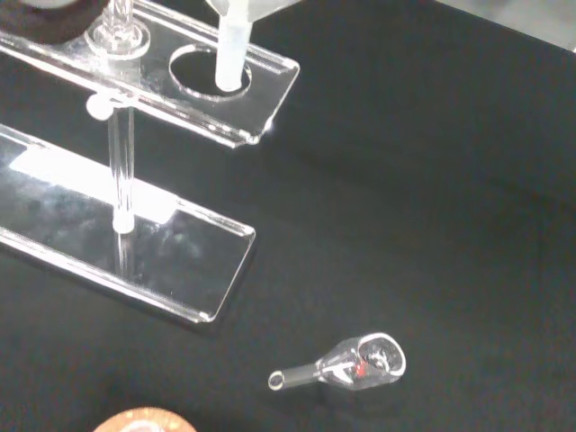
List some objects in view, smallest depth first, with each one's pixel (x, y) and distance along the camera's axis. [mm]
clear glass funnel: [375, 359]; 410 mm
clear acrylic rack: [106, 227]; 445 mm

